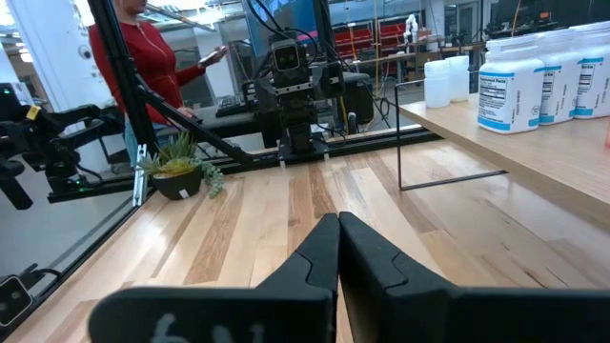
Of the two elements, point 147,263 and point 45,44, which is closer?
point 147,263

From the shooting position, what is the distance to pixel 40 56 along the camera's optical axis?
2.376 meters

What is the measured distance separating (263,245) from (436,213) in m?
0.256

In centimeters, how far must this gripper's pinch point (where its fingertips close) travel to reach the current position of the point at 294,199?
46.7

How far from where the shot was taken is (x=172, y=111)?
74.1cm

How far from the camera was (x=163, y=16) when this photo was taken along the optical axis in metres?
3.461

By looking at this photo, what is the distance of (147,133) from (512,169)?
29.47 inches

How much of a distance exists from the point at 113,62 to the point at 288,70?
42.4 cm

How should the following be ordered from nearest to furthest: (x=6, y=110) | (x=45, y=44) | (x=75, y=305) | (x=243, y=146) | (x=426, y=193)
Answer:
(x=75, y=305)
(x=426, y=193)
(x=6, y=110)
(x=243, y=146)
(x=45, y=44)

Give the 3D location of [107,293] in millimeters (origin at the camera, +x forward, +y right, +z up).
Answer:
(396, -262, -153)

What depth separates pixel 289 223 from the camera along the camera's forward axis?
0.497 meters

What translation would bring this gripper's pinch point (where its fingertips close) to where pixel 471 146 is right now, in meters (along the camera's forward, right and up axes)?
(0.181, 0.140, 0.046)

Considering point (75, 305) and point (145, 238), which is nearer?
point (75, 305)

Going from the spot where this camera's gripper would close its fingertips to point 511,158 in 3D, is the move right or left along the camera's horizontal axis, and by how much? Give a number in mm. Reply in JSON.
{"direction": "right", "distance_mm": 145}

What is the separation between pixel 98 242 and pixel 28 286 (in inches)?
5.65

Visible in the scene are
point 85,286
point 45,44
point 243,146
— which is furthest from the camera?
point 45,44

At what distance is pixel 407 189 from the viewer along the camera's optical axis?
544 mm

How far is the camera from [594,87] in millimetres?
277

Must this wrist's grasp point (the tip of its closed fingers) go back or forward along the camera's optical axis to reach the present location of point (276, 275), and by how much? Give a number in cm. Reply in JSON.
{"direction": "back", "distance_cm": 4.5}

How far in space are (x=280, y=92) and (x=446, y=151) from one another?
1.259 feet

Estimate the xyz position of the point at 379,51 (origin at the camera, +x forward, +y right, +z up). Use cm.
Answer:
(335.2, 75.1, 133.5)

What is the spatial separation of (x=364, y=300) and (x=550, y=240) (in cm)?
40.1

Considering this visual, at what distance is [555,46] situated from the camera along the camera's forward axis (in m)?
0.278

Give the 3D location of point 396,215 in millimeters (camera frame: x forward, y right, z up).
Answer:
(468, 130, -61)

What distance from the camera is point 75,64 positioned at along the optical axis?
102.64 inches

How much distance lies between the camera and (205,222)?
21.34 inches

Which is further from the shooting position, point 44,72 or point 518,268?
point 44,72
